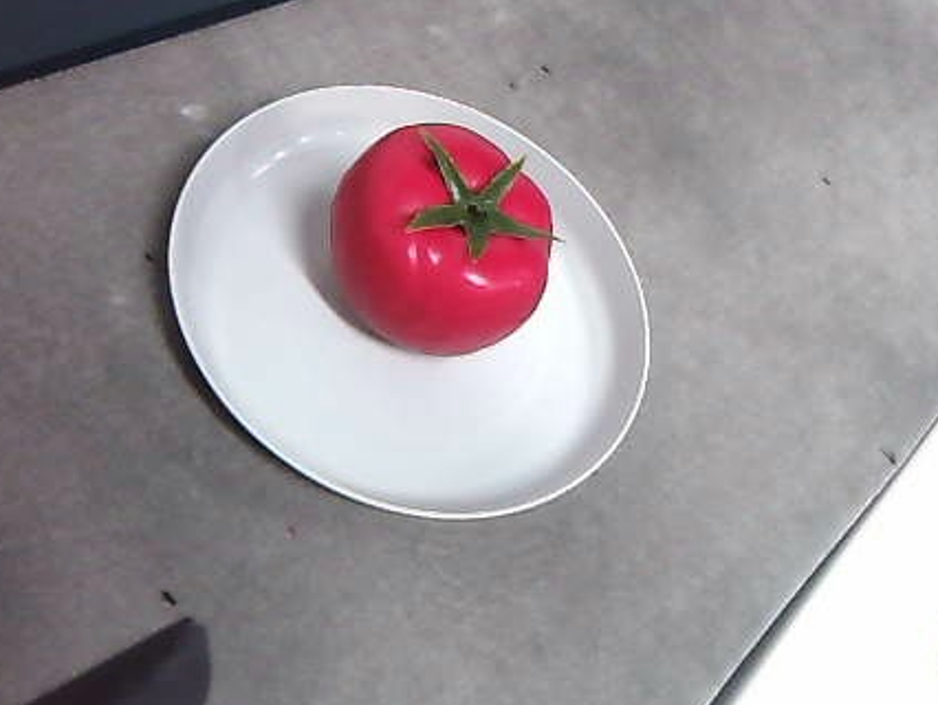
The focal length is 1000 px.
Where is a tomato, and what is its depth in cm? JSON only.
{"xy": [441, 223], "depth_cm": 34.2}
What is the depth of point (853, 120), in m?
0.582
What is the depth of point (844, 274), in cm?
51.9
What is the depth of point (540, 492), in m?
0.371
